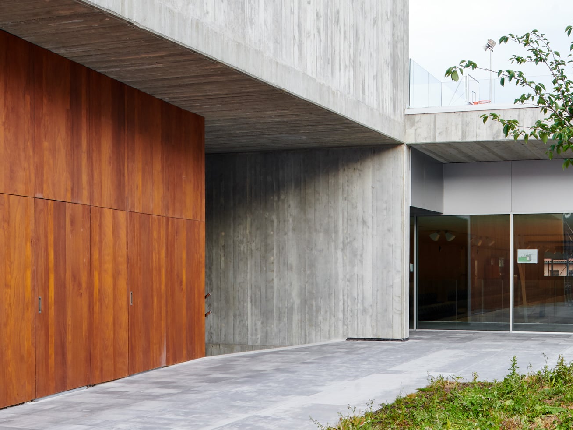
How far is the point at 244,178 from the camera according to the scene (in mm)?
17754

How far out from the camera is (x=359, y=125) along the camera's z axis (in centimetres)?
1453

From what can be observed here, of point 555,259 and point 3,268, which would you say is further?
point 555,259

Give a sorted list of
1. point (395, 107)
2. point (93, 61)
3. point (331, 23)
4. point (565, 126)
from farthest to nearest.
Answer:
point (395, 107) → point (331, 23) → point (93, 61) → point (565, 126)

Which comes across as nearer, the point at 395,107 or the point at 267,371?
the point at 267,371

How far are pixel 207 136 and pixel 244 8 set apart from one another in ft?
17.0

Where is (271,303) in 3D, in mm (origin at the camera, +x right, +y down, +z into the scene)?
(-331, 1914, 17350)

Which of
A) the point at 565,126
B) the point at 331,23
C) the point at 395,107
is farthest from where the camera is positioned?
the point at 395,107

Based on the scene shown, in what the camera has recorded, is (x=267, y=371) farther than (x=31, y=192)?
Yes

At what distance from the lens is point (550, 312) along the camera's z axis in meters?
18.1

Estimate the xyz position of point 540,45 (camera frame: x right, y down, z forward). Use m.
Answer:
(2.86, -1.91, 9.13)

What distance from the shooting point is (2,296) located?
8.77 metres

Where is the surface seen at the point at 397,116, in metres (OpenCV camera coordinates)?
(2.21, -1.96, 16.17)

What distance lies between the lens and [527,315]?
18.3 meters

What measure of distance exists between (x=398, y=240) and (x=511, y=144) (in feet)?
9.89

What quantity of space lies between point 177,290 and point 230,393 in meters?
3.33

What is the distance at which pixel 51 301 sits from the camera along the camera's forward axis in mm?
9648

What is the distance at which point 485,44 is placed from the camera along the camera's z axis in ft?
55.2

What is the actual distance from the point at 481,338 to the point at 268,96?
7.96 meters

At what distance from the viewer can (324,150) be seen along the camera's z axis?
671 inches

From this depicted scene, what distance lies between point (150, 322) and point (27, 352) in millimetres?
2904

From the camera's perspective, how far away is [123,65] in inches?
402

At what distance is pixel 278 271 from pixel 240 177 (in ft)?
7.39
